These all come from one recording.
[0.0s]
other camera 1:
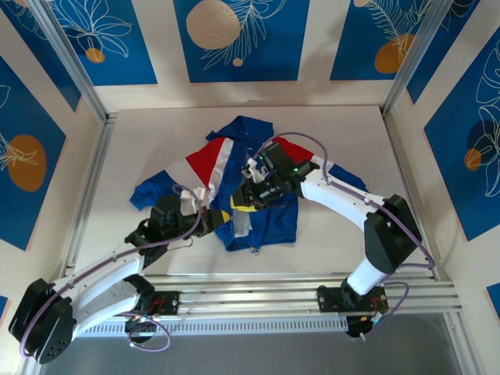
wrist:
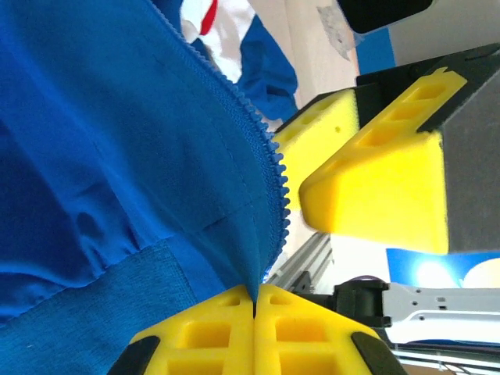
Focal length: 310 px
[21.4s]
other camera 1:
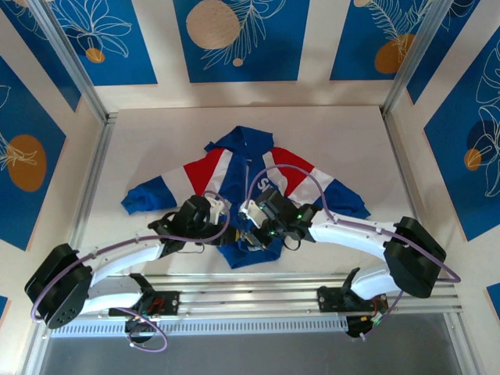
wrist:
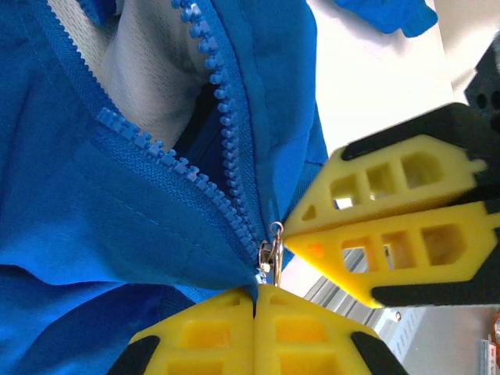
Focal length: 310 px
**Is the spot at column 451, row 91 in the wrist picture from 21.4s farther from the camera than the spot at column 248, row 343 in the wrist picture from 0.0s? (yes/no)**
Yes.

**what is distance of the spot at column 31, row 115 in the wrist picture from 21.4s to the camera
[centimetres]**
10

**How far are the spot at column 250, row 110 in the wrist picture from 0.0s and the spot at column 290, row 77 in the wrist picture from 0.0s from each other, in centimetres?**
45

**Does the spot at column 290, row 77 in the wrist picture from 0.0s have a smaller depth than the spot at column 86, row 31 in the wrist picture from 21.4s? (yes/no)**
No.

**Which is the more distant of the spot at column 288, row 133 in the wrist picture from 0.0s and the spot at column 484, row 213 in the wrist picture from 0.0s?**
spot at column 288, row 133 in the wrist picture from 0.0s

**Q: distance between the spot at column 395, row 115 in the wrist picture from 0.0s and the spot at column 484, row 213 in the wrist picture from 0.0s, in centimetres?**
4

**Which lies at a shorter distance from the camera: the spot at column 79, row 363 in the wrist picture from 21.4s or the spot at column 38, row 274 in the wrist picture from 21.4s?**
spot at column 38, row 274 in the wrist picture from 21.4s

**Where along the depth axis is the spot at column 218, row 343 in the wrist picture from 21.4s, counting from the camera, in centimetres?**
7

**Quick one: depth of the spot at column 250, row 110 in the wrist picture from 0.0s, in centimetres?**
9

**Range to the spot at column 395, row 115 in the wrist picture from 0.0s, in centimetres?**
10

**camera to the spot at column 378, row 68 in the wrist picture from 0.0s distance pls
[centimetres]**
67

